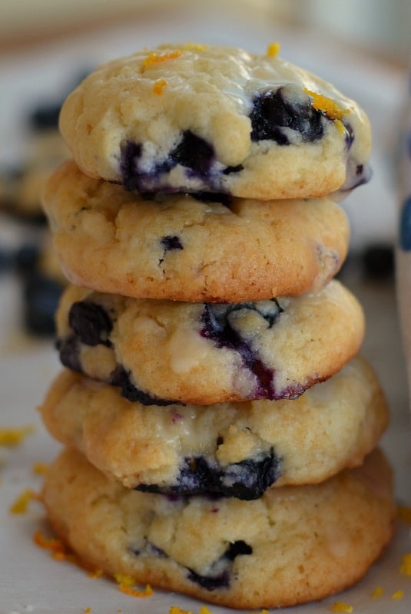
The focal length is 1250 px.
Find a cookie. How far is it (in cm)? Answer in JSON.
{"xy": [227, 533], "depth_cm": 23.5}
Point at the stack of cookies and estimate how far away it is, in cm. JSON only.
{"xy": [213, 331], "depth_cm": 22.8}
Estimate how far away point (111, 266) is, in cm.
22.4
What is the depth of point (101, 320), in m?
0.238
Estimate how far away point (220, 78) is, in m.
0.224
